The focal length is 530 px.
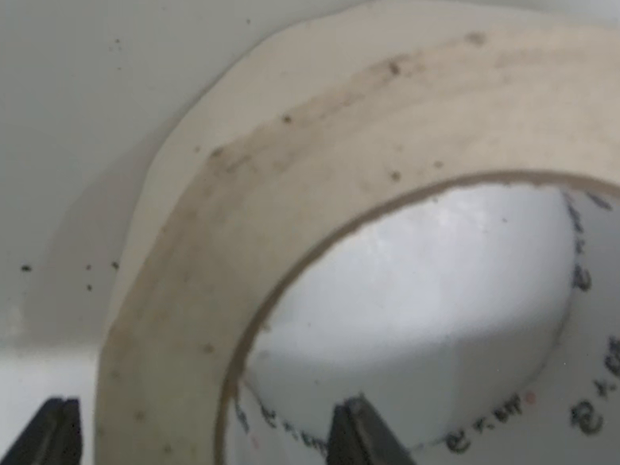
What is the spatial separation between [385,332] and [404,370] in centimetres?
1.0

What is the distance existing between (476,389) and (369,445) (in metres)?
0.052

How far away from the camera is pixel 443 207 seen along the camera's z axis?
0.113m

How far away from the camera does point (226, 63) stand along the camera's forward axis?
0.092m

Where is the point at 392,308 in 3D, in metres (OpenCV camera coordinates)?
(0.016, 0.014, 0.121)

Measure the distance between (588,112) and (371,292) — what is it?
0.186 ft

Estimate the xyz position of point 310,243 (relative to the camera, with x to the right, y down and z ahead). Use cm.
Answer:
(-0.1, 0.1, 6.9)

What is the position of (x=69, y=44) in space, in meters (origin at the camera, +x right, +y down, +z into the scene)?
(-0.043, -0.031, 0.085)

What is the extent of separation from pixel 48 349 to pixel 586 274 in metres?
0.110

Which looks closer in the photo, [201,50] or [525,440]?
[201,50]

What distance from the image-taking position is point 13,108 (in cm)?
8.8

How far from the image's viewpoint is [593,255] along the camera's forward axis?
0.116m

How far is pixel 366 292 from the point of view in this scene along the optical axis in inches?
4.67

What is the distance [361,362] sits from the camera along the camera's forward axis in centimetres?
12.5

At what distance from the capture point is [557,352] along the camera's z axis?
13.0 centimetres

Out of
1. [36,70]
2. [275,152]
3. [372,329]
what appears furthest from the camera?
[372,329]

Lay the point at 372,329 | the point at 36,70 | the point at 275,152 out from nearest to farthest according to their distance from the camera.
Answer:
1. the point at 275,152
2. the point at 36,70
3. the point at 372,329

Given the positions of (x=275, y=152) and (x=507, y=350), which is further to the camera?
(x=507, y=350)

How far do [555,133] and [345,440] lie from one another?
2.08 inches

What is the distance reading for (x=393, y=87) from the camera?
0.214 feet

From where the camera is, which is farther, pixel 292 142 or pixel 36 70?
pixel 36 70

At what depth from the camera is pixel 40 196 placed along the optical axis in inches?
3.80

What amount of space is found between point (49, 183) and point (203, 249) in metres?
0.048
